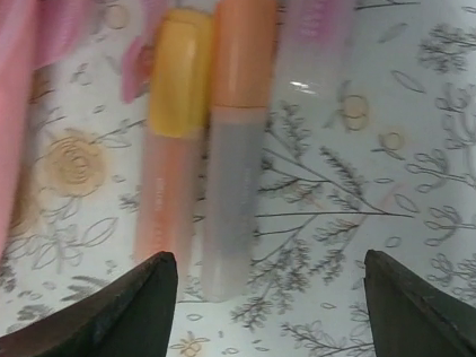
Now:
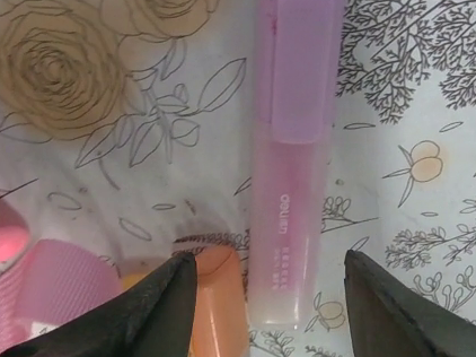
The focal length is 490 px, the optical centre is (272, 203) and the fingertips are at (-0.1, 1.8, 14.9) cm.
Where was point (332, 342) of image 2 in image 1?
[348, 150]
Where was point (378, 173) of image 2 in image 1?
out of view
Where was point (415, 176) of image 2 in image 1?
out of view
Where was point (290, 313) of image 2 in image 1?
[315, 78]
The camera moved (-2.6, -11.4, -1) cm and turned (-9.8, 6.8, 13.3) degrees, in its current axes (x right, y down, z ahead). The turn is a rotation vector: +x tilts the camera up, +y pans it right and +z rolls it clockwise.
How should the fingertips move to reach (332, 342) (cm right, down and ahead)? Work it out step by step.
In image 1: (348, 150)
Lens distortion: small
Without the rotation = (348, 150) rotated by (9.8, -6.8, -13.3) degrees = (267, 54)
Shift in y = 54 − 342 = -288 px
Pixels from centre = 54 − 203 = -149 px
Depth = (focal length × move down − pixels from centre × move ahead) / shift = (490 × (-11.4) − (-149) × (-1)) / (-288) = (-5586 − 149) / (-288) = -5735 / (-288) = 19.9 cm
Right of the camera = (x − centre x) × depth / focal length = (332 − 272) × 19.9 / 490 = 2.4 cm
Down from the camera = (y − centre y) × depth / focal length = (342 − 203) × 19.9 / 490 = 5.6 cm
Offset = (right, down, depth) − fingertips = (2.4, 5.6, 19.9) − (-0.1, 1.8, 14.9) = (2.5, 3.8, 5.0) cm
Between the fingers? no
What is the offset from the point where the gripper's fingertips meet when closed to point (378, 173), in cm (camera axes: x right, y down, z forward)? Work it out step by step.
In image 1: out of view, so can't triangulate
Depth by eye ≈ 16.6 cm
Right of the camera = (x − centre x) × depth / focal length = (378 − 272) × 16.6 / 490 = 3.6 cm
Down from the camera = (y − centre y) × depth / focal length = (173 − 203) × 16.6 / 490 = -1.0 cm
Offset = (right, down, depth) − fingertips = (3.6, -1.0, 16.6) − (-0.1, 1.8, 14.9) = (3.7, -2.8, 1.7) cm
Between the fingers? no
